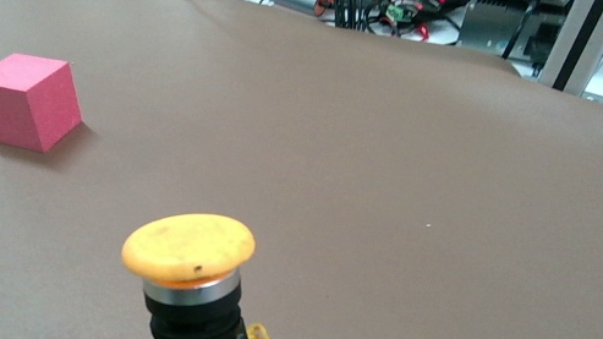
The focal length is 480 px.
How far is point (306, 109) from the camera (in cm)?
46.9
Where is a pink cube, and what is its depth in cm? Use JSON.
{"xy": [25, 94], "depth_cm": 37.2}
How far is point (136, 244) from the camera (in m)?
0.133
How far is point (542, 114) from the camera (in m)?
0.461
